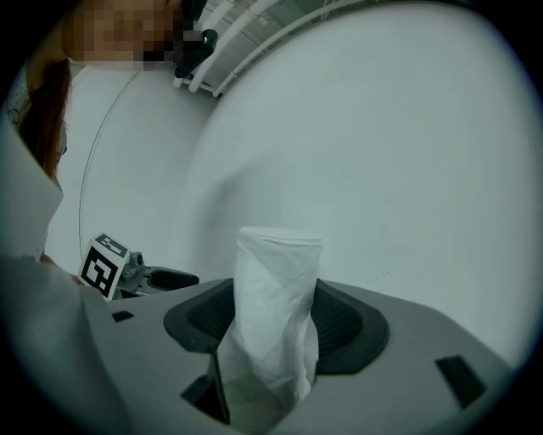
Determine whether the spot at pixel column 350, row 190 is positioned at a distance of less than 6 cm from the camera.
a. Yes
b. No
b. No
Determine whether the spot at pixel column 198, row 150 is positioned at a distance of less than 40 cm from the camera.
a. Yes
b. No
b. No
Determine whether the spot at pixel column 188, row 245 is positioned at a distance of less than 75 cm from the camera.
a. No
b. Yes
b. Yes
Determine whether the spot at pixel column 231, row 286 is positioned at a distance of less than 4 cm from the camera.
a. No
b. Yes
a. No
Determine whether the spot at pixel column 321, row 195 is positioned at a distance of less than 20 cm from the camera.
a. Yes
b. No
a. Yes
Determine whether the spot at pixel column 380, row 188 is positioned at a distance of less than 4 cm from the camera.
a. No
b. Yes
a. No
